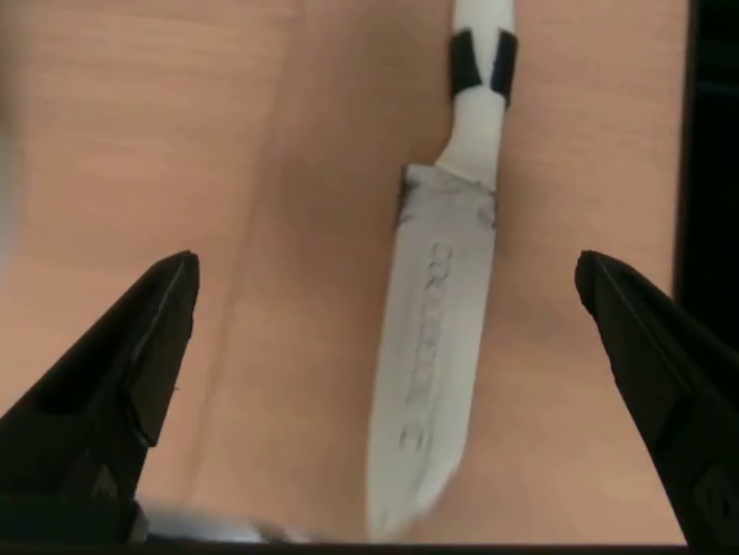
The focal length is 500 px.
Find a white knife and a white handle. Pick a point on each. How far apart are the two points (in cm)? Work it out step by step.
White knife: pixel (445, 224), depth: about 22.3 cm
White handle: pixel (484, 40), depth: about 23.8 cm
Difference across the image: about 9.2 cm
Depth difference = 23.8 - 22.3 = 1.5 cm
Total distance = sqrt(difference across the image^2 + depth difference^2) = sqrt(9.2^2 + 1.5^2) = 9.3 cm
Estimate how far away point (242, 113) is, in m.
0.257
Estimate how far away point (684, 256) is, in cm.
22.1
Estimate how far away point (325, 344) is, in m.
0.227
